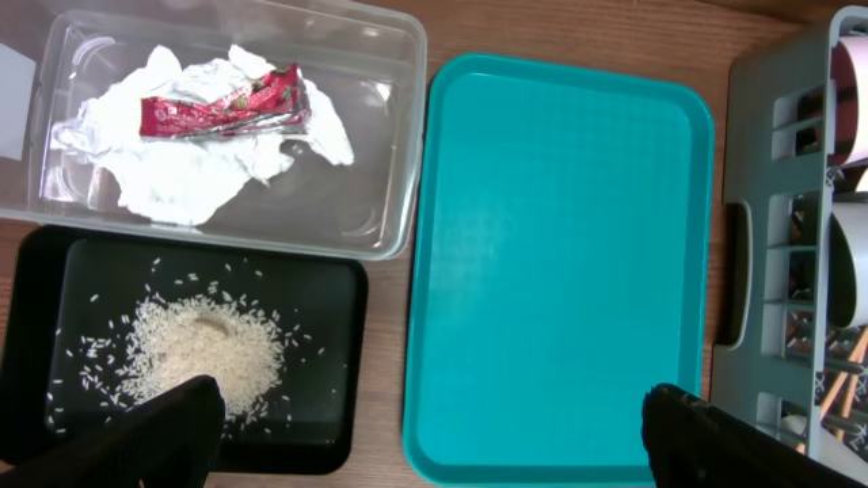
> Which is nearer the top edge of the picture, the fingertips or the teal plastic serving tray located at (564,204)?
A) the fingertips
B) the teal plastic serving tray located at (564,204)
B) the teal plastic serving tray located at (564,204)
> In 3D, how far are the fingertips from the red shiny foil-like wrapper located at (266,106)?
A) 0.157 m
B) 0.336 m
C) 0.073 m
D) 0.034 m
B) 0.336 m
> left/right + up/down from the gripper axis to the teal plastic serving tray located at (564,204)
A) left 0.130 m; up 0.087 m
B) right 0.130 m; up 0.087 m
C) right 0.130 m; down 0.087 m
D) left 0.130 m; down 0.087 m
C) right 0.130 m; down 0.087 m
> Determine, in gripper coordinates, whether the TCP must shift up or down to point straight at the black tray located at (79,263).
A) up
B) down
B) down
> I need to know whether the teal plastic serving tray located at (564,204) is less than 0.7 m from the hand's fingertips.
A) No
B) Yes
B) Yes
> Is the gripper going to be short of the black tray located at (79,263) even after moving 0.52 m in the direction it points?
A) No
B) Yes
A) No
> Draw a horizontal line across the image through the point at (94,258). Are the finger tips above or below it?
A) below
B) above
A) below
